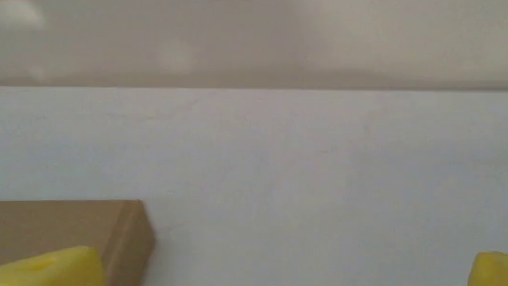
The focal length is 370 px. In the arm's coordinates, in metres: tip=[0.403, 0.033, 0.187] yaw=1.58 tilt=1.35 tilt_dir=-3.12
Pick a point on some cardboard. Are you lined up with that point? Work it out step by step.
Cardboard: pixel (20, 229)
Going straight down, the gripper lands: below the image
Error right in the image ≈ -0.194 m
Error up in the image ≈ 0.106 m
Image right, in the arm's axes = (cos(yaw), sin(yaw)) = (cos(1.58), sin(1.58)) = (-0.009, 1.000)
Image up, in the arm's axes = (-sin(yaw), cos(yaw)) = (-1.000, -0.009)
Move = error right · image right + error up · image up = -0.194 · (-0.009, 1.000) + 0.106 · (-1.000, -0.009) = (-0.104, -0.195) m
Goal = tip + move = (0.403, 0.033) + (-0.104, -0.195) = (0.299, -0.162) m
Distance to move = √((-0.104)² + (-0.195)²) = 0.221 m
Lined up (within 0.02 m)? 0.221 ≥ 0.02, so no
